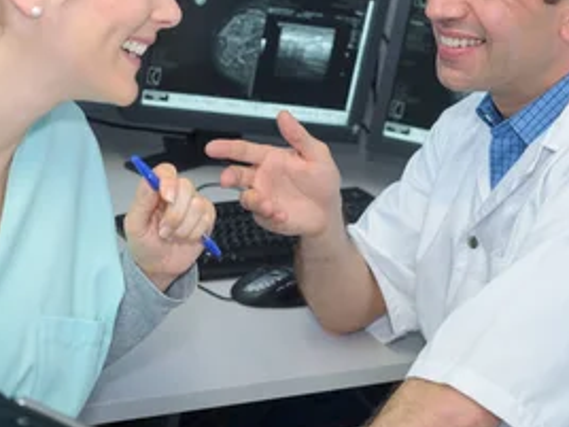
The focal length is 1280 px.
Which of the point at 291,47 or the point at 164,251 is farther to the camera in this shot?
the point at 291,47

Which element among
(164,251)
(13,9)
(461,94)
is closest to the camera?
(13,9)

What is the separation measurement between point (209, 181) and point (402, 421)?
2.63 feet

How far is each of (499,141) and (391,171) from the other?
643 mm

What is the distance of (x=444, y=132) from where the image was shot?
169cm

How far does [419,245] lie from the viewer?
166cm

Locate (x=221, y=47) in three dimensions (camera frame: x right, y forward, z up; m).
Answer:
(-0.09, 1.91, 0.25)

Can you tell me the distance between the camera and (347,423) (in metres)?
2.05

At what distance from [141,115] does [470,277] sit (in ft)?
2.00

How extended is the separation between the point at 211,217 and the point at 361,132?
0.96 m

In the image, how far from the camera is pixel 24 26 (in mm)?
1176

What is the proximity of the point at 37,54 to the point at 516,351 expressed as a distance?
1.73 feet

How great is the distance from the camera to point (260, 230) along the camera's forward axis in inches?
69.9

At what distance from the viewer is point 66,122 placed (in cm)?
137

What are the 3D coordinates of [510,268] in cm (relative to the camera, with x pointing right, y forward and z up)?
(22, 126, -5)

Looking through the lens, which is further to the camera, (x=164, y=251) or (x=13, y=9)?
(x=164, y=251)

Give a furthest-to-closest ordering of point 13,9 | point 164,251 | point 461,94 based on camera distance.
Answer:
point 461,94 > point 164,251 > point 13,9

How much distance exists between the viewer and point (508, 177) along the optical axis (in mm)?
1479

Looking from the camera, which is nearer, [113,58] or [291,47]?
[113,58]

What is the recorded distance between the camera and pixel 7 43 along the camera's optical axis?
118cm

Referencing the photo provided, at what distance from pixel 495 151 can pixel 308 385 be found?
1.19ft

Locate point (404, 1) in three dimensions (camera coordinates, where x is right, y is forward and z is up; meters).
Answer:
(0.18, 1.97, 0.33)

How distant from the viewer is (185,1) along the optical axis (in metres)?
1.85
